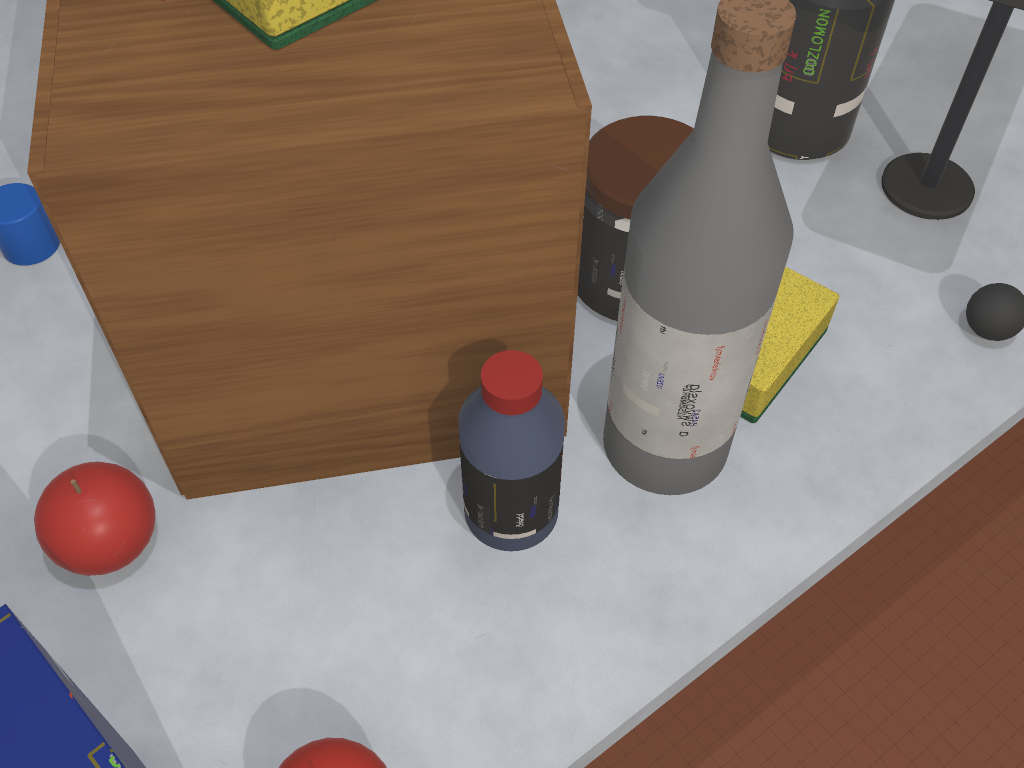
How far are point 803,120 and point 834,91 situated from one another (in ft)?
0.099

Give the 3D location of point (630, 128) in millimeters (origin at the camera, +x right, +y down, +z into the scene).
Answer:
(73, -156, 667)

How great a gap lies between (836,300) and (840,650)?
25.95 inches

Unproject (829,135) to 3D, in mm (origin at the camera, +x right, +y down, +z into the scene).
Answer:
(229, -179, 785)

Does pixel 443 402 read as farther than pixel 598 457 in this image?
No

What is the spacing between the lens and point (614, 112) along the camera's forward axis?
840mm

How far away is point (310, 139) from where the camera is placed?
1.467 ft

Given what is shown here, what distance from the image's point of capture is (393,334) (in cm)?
55.1

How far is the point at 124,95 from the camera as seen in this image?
0.463 m

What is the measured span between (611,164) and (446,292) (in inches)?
6.71

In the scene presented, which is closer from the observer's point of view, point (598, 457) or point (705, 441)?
point (705, 441)

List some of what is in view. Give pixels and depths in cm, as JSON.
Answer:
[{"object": "ball", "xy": [996, 311], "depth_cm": 68.1}, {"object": "cylinder", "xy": [25, 226], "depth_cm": 71.9}]

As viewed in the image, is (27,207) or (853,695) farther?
(853,695)

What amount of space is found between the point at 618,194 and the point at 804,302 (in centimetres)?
14.2

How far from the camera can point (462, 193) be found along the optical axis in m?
0.482

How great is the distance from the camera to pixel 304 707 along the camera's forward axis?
1.850ft

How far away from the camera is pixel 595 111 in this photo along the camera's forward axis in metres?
0.841

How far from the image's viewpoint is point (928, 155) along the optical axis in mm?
800
